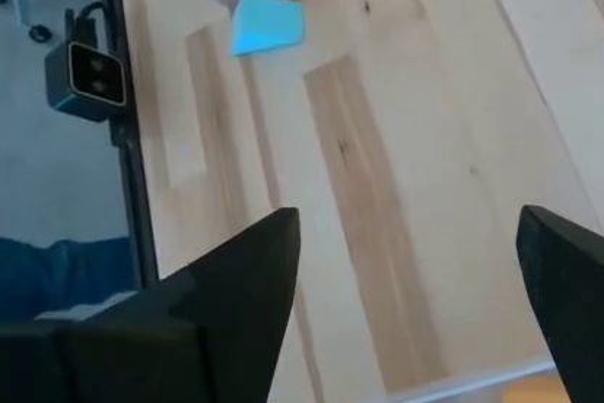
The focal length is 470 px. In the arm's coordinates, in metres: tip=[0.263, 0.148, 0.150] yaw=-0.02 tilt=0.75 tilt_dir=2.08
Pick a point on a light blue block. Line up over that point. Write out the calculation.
Light blue block: pixel (267, 15)
Going straight down, the gripper lands at: (511, 256)
Offset right in the picture ≈ -0.142 m
Offset up in the picture ≈ 0.158 m
Picture right, in the arm's axes = (cos(yaw), sin(yaw)) = (cos(-0.02), sin(-0.02)) = (1.000, -0.020)
Picture up, in the arm's axes = (-sin(yaw), cos(yaw)) = (0.020, 1.000)
Move = offset right * picture right + offset up * picture up = -0.142 * (1.000, -0.020) + 0.158 * (0.020, 1.000) = (-0.139, 0.161) m
Goal = tip + move = (0.263, 0.148) + (-0.139, 0.161) = (0.124, 0.309) m
Distance to move = sqrt((-0.139)^2 + 0.161^2) = 0.213 m
Lined up before moving (within 0.02 m)? 0.213 >= 0.02, so no
